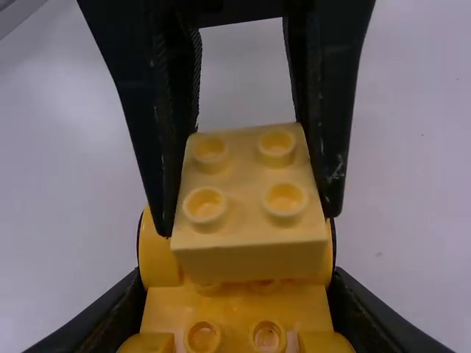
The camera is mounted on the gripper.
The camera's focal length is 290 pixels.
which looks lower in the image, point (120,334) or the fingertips Point (120,334).
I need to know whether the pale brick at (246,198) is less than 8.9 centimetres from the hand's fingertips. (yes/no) Yes.
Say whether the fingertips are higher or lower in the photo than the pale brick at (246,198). Lower.
